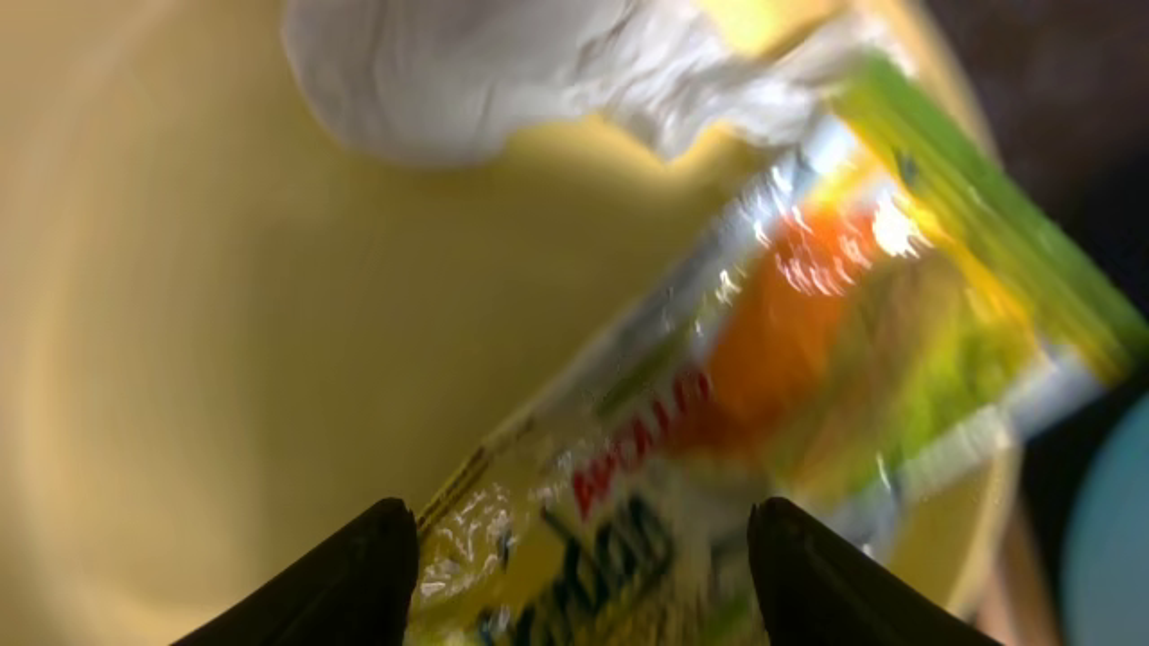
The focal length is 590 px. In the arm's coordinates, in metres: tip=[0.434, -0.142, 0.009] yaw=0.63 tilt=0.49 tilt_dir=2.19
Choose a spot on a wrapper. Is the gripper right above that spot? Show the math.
Wrapper: pixel (604, 505)
Where the gripper would land: (573, 530)
Error right in the image ≈ 0.005 m
Error up in the image ≈ 0.004 m
Image right, in the arm's axes = (cos(yaw), sin(yaw)) = (cos(0.63), sin(0.63)) = (0.808, 0.589)
Image up, in the arm's axes = (-sin(yaw), cos(yaw)) = (-0.589, 0.808)
Move = error right · image right + error up · image up = 0.005 · (0.808, 0.589) + 0.004 · (-0.589, 0.808) = (0.002, 0.006) m
Target = tip + move = (0.434, -0.142) + (0.002, 0.006) = (0.436, -0.136) m
Length of the move = √(0.002² + 0.006²) = 0.006 m
Lined up (within 0.02 m)? 0.006 < 0.02, so yes
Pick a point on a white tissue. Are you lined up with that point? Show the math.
White tissue: pixel (464, 92)
Where the gripper would land: (573, 530)
Error right in the image ≈ -0.019 m
Error up in the image ≈ 0.074 m
Image right, in the arm's axes = (cos(yaw), sin(yaw)) = (cos(0.63), sin(0.63)) = (0.808, 0.589)
Image up, in the arm's axes = (-sin(yaw), cos(yaw)) = (-0.589, 0.808)
Move = error right · image right + error up · image up = -0.019 · (0.808, 0.589) + 0.074 · (-0.589, 0.808) = (-0.059, 0.049) m
Target = tip + move = (0.434, -0.142) + (-0.059, 0.049) = (0.375, -0.093) m
Length of the move = √((-0.059)² + 0.049²) = 0.077 m
Lined up (within 0.02 m)? 0.077 ≥ 0.02, so no
